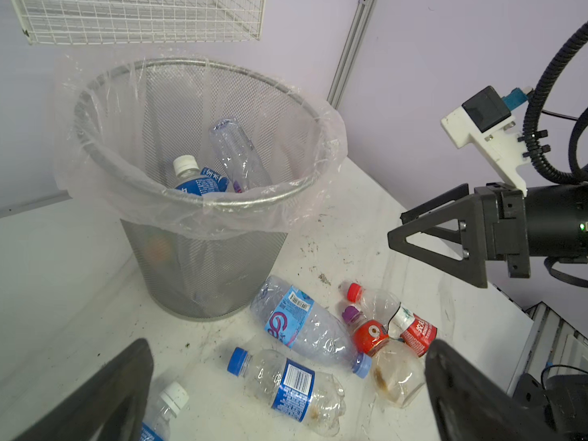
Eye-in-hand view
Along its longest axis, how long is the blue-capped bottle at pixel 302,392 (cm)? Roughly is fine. Around 16 cm.
